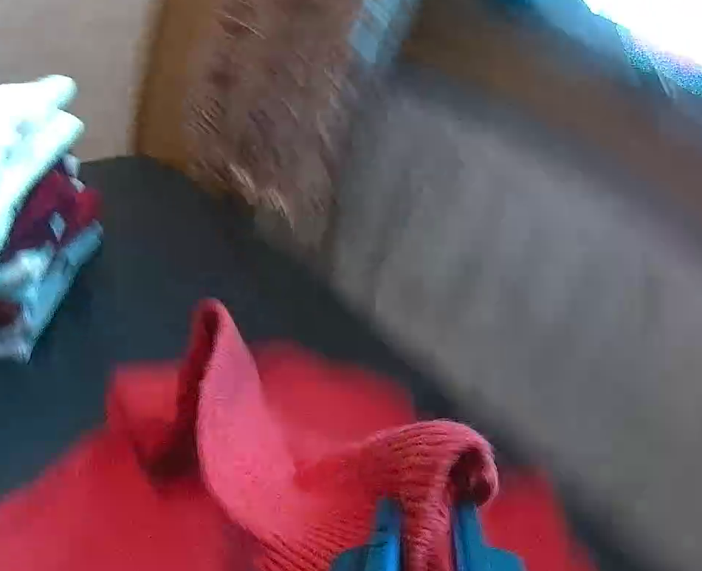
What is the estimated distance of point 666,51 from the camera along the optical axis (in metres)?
0.42

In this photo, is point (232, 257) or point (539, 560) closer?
point (539, 560)

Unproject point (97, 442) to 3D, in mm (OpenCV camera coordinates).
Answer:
(-224, 118, 333)

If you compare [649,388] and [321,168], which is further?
[321,168]

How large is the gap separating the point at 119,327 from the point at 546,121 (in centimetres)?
58.8

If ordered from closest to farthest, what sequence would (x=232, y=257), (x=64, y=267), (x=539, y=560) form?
(x=539, y=560)
(x=64, y=267)
(x=232, y=257)

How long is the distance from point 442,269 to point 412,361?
254 millimetres

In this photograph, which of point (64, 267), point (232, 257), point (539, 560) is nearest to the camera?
point (539, 560)

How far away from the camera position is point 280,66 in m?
0.69

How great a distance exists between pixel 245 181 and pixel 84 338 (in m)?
0.46

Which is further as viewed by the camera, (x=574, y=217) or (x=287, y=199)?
(x=287, y=199)

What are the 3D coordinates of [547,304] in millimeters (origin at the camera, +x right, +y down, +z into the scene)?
(280, 21, 616)

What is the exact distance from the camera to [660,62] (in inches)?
16.86

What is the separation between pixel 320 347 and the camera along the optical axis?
0.51 metres

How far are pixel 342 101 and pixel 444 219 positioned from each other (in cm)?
24.8

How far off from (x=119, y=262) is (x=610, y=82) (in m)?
0.68

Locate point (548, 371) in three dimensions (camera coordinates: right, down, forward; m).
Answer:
(0.295, 0.122, 0.632)

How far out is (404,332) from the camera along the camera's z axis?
83.7cm

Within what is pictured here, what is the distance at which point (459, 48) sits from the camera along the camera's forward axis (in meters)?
0.63

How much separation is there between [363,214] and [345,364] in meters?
0.41

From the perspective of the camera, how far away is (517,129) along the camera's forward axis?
1.958 ft

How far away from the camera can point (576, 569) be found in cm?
32.1

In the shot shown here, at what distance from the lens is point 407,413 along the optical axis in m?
0.45
